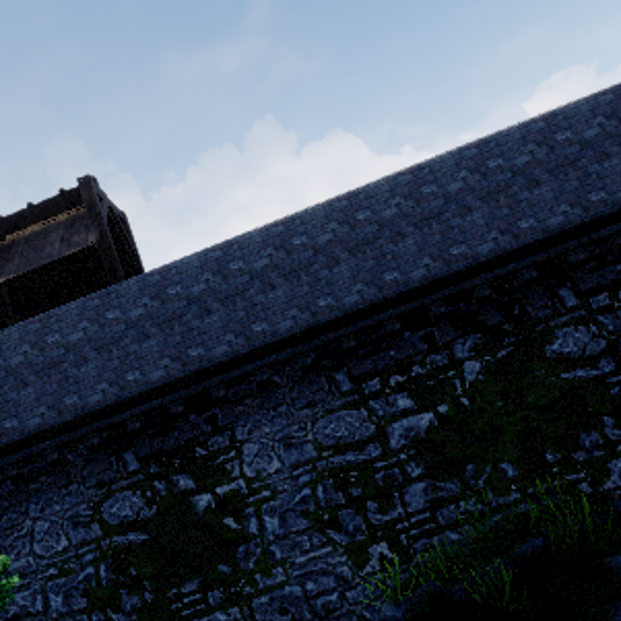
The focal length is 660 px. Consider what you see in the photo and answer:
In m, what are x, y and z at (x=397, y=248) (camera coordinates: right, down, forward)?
(1.77, -1.35, 14.55)

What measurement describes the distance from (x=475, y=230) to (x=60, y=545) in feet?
37.1

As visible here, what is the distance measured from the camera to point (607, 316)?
14.6m

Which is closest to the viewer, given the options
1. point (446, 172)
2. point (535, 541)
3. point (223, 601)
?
point (535, 541)

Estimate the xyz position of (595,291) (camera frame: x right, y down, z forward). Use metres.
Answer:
(5.82, -0.41, 14.72)

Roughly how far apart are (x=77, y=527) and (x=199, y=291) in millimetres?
5841

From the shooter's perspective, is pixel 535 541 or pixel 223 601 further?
pixel 223 601

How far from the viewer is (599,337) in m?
14.5

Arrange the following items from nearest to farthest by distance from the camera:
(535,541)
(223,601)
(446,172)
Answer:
(535,541), (223,601), (446,172)

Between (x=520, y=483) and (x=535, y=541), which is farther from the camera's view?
(x=520, y=483)

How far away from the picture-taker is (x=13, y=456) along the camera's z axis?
14073 millimetres

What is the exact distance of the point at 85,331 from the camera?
14.5m

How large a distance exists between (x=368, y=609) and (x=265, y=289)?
6817 millimetres

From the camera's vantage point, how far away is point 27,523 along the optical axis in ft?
46.6

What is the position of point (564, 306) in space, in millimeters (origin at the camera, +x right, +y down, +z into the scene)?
(5191, -111, 14681)

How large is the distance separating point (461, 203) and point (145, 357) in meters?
7.63

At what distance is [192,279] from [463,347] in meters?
6.01

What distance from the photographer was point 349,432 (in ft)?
47.1

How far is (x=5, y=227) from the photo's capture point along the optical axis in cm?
1734

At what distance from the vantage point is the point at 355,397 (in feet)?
47.5

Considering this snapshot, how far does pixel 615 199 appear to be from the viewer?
573 inches

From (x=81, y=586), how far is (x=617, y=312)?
12.7m

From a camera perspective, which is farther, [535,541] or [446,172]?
[446,172]
